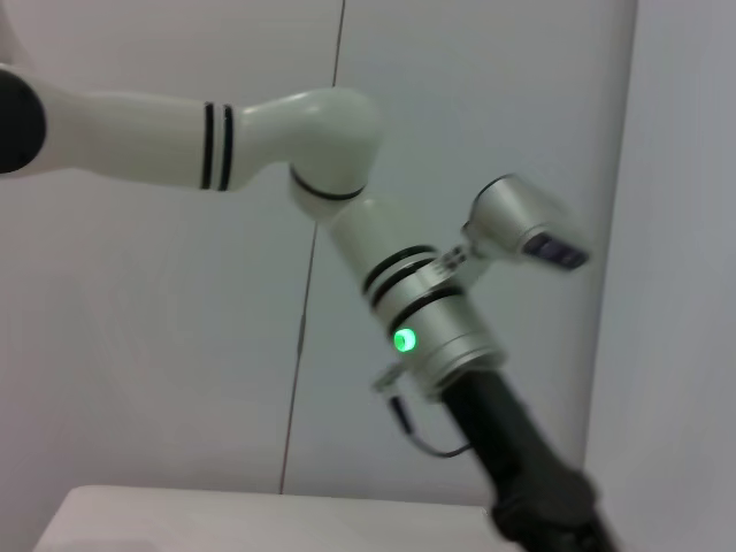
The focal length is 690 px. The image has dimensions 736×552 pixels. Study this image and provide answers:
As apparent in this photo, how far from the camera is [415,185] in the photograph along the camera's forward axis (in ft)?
2.39

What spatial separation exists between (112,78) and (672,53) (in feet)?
1.79

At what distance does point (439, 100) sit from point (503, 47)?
88mm

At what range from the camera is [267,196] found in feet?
2.28

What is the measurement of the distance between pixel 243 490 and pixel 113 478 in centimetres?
12.6

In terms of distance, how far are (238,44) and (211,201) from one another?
15.3cm

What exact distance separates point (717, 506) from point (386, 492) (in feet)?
1.04

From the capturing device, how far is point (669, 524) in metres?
0.66

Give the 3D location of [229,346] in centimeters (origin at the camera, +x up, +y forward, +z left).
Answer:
(-6.9, 70.1, 14.7)

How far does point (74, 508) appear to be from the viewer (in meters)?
0.60

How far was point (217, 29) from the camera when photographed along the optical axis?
66.9cm

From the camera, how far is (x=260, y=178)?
27.29 inches

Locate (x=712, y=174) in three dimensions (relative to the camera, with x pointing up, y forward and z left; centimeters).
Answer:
(9.5, 64.2, -30.7)

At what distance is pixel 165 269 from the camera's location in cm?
68.1

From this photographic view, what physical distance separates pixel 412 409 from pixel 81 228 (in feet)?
1.24

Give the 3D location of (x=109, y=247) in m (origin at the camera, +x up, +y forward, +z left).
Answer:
(0.029, 0.668, 0.253)

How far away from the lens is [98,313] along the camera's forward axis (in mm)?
671

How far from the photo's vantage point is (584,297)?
0.78 meters
